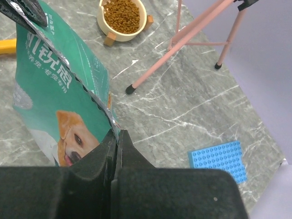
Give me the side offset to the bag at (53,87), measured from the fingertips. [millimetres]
Left 65 mm
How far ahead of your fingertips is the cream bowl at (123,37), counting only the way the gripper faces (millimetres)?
383 mm
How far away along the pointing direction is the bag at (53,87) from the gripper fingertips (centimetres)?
5.6 cm
